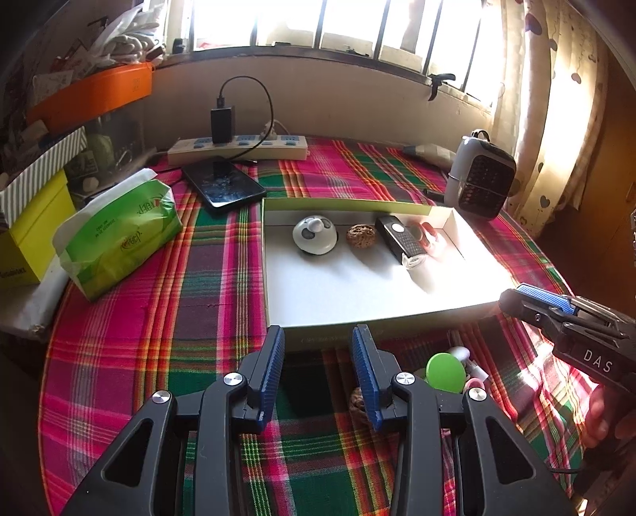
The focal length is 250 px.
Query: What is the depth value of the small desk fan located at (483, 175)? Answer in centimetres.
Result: 28.5 centimetres, roughly.
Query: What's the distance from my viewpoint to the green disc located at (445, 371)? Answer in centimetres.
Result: It's roughly 13.7 centimetres from the lens.
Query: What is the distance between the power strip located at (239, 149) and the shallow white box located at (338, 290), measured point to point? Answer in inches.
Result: Approximately 12.1 inches.
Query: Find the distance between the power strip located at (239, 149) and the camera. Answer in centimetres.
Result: Close to 36.1 centimetres.
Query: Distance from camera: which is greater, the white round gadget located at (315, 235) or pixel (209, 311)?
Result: My answer is the white round gadget located at (315, 235).
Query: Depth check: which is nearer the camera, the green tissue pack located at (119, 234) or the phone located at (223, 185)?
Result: Going with the green tissue pack.
